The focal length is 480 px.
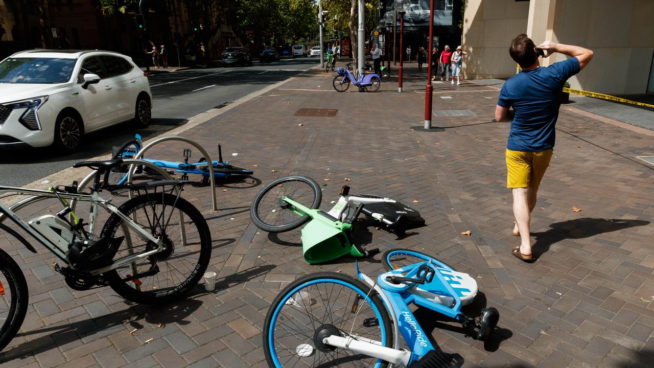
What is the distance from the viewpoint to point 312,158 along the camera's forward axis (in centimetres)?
816

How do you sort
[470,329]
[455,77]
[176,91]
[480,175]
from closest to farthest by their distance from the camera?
1. [470,329]
2. [480,175]
3. [176,91]
4. [455,77]

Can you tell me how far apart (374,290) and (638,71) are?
18.2 m

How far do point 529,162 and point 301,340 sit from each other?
2604 mm

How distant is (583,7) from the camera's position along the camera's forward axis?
1655 centimetres

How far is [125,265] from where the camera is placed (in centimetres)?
337

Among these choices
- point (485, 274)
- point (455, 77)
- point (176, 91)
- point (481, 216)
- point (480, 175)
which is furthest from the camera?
point (455, 77)

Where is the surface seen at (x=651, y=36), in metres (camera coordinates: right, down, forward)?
(11.03, -5.01, 16.38)

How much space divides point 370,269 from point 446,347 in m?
1.17

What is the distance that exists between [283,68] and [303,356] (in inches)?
1414

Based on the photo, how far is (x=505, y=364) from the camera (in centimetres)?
295

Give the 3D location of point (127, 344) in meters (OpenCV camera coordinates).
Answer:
(-1.30, 1.05, 3.14)

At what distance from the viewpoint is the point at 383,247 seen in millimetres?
4648

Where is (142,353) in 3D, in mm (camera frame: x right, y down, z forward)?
(-1164, 1070, 3045)

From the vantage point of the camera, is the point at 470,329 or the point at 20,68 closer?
the point at 470,329

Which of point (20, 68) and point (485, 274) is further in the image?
point (20, 68)

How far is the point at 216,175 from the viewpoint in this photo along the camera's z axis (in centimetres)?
667

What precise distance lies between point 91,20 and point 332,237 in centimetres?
4201

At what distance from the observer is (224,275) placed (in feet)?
13.5

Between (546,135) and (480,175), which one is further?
(480,175)

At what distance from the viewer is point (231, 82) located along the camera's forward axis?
22875 mm

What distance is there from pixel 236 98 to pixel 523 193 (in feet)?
44.1

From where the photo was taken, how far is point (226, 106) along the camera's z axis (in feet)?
47.9
